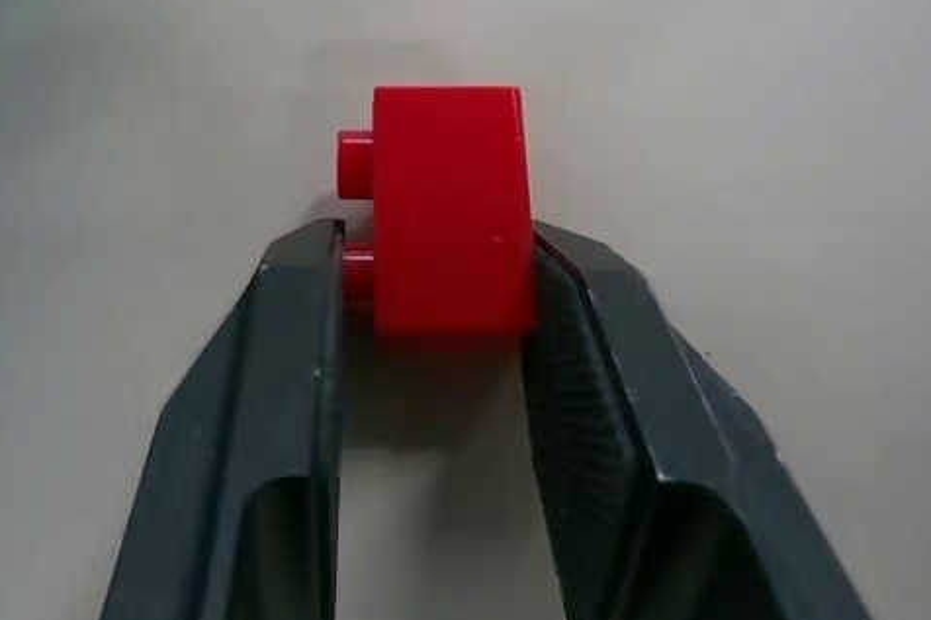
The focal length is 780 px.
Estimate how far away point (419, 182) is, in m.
0.09
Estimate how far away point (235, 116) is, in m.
0.12
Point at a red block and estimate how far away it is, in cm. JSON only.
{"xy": [448, 214], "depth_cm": 8.8}
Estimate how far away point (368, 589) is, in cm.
9.2
